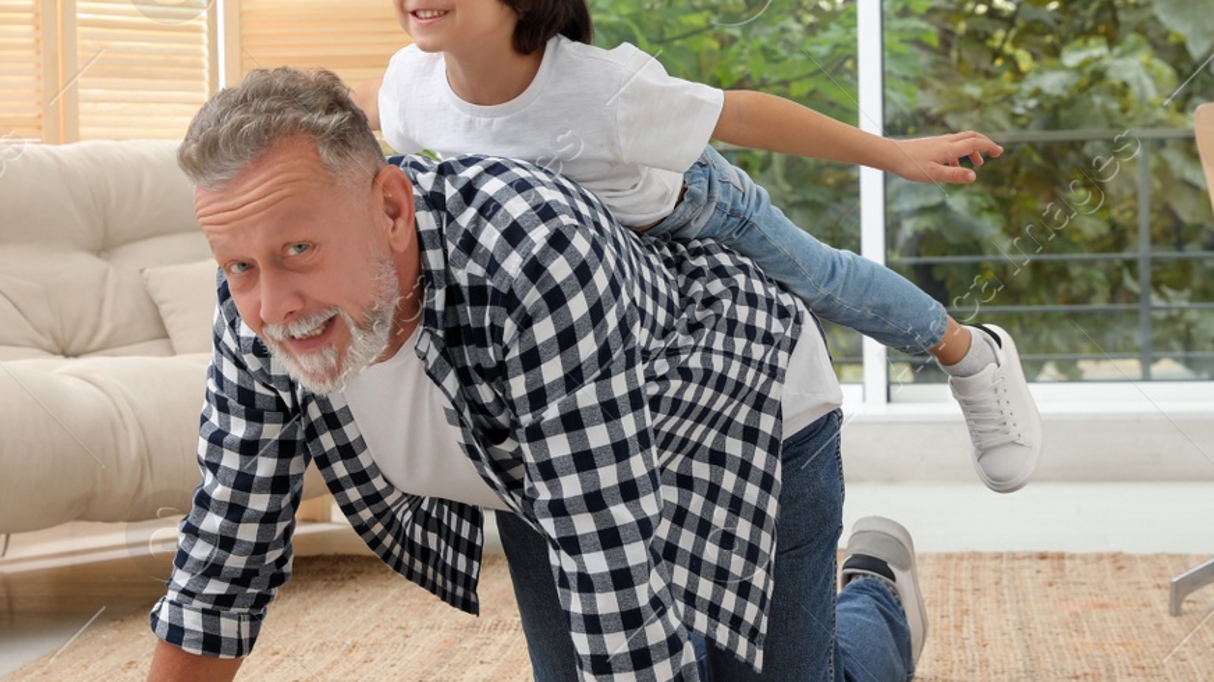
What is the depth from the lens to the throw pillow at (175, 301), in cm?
364.3
